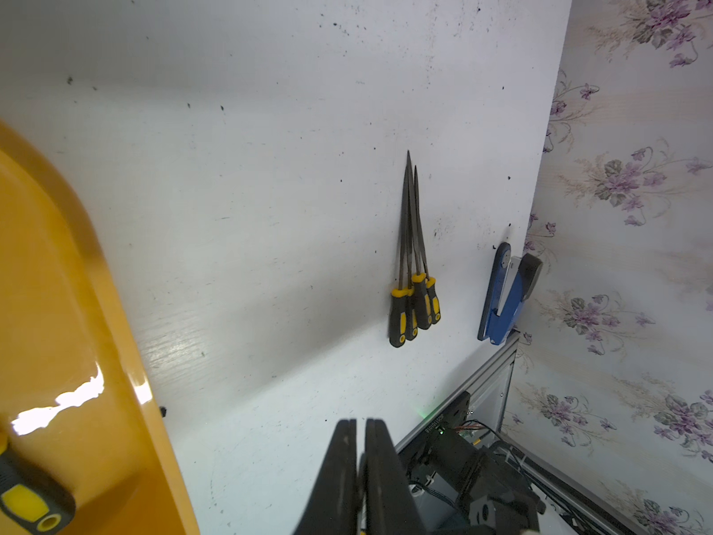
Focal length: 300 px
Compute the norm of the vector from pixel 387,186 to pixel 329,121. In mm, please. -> 78 millimetres
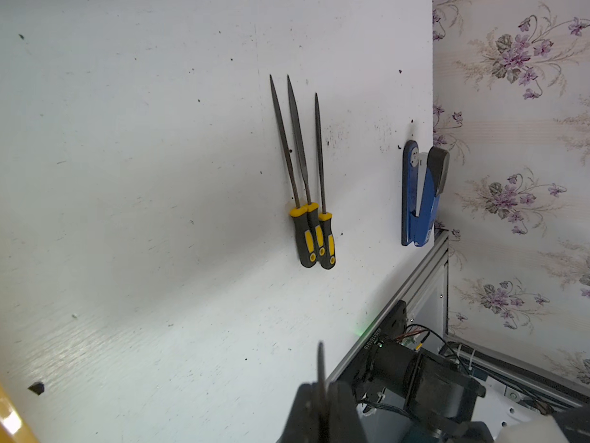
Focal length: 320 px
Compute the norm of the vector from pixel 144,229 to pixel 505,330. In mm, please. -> 764 millimetres
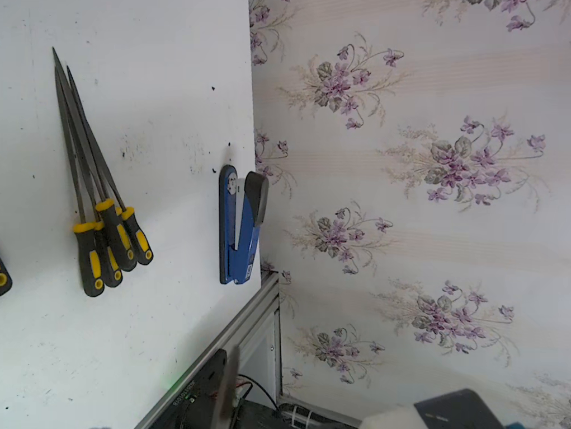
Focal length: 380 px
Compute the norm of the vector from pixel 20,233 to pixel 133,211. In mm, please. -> 109 millimetres
